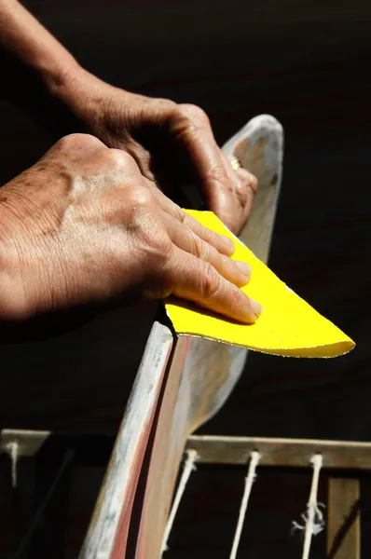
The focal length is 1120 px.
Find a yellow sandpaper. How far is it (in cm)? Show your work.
Position in the image: (274, 320)
Opposite edges: (170, 299), (347, 351)
Span in pixels = √((347 - 170)² + (351 - 299)²) = 184 px
Real span ≈ 13.0 cm
Distance from the camera = focal length × real span / span in pixels = 1120 × 13.0 / 184 = 79.1 cm
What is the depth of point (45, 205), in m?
0.753
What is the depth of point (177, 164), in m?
0.981
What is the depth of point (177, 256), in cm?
76.9
